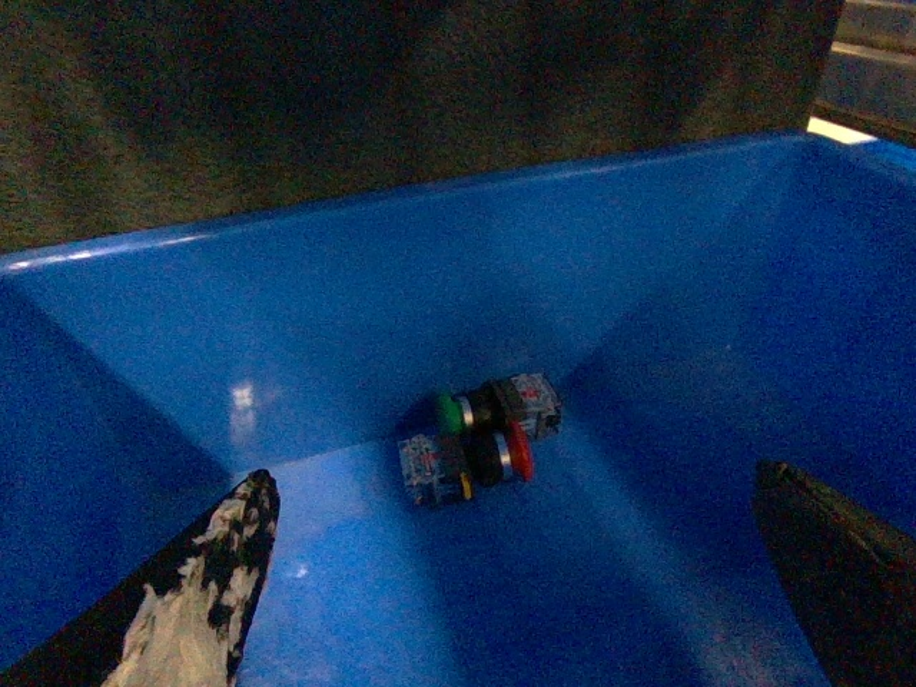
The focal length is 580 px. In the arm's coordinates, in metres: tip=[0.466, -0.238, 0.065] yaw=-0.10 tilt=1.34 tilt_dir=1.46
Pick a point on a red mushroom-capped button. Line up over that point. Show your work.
Red mushroom-capped button: at (504, 455)
Going straight down, the gripper lands: below the picture
Error right in the picture ~ 0.017 m
Error up in the picture ~ 0.140 m
Picture right, in the arm's axes = (cos(yaw), sin(yaw)) = (cos(-0.10), sin(-0.10)) = (0.995, -0.100)
Picture up, in the arm's axes = (-sin(yaw), cos(yaw)) = (0.100, 0.995)
Move = error right * picture right + error up * picture up = 0.017 * (0.995, -0.100) + 0.140 * (0.100, 0.995) = (0.031, 0.138) m
New position = tip + move = (0.466, -0.238) + (0.031, 0.138) = (0.497, -0.100) m
Distance to move = sqrt(0.031**2 + 0.138**2) = 0.141 m
Lined up before moving (within 0.02 m)? 0.141 >= 0.02, so no
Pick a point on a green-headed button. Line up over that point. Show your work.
Green-headed button: at (455, 412)
Going straight down, the gripper lands: below the picture
Error right in the picture ~ -0.010 m
Error up in the picture ~ 0.172 m
Picture right, in the arm's axes = (cos(yaw), sin(yaw)) = (cos(-0.10), sin(-0.10)) = (0.995, -0.100)
Picture up, in the arm's axes = (-sin(yaw), cos(yaw)) = (0.100, 0.995)
Move = error right * picture right + error up * picture up = -0.010 * (0.995, -0.100) + 0.172 * (0.100, 0.995) = (0.007, 0.172) m
New position = tip + move = (0.466, -0.238) + (0.007, 0.172) = (0.473, -0.066) m
Distance to move = sqrt(0.007**2 + 0.172**2) = 0.172 m
Lined up before moving (within 0.02 m)? 0.172 >= 0.02, so no
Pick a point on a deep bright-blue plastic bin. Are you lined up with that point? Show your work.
Deep bright-blue plastic bin: at (288, 329)
Going straight down, the gripper lands: below the picture
Error right in the picture ~ -0.099 m
Error up in the picture ~ 0.172 m
Picture right, in the arm's axes = (cos(yaw), sin(yaw)) = (cos(-0.10), sin(-0.10)) = (0.995, -0.100)
Picture up, in the arm's axes = (-sin(yaw), cos(yaw)) = (0.100, 0.995)
Move = error right * picture right + error up * picture up = -0.099 * (0.995, -0.100) + 0.172 * (0.100, 0.995) = (-0.081, 0.181) m
New position = tip + move = (0.466, -0.238) + (-0.081, 0.181) = (0.385, -0.057) m
Distance to move = sqrt((-0.081)**2 + 0.181**2) = 0.198 m
Lined up (within 0.02 m)? 0.198 >= 0.02, so no
